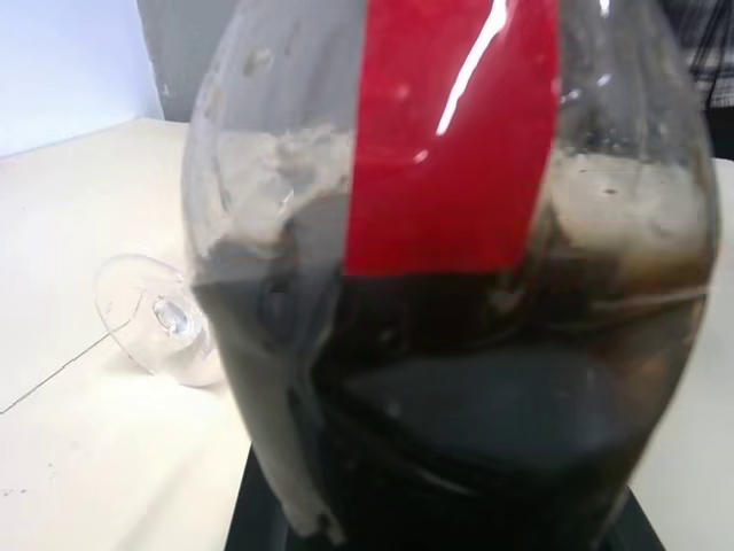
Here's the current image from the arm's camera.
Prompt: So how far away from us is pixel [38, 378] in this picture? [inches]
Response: The camera is 9.0 in from pixel [38, 378].

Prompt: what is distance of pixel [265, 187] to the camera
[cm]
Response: Looks like 14.4 cm.

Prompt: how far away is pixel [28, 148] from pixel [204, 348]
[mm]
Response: About 548 mm.

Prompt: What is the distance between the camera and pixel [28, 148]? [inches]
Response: Depth: 23.2 in.

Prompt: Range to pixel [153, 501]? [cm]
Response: It's about 17.1 cm away.

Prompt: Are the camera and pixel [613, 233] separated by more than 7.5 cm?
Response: yes

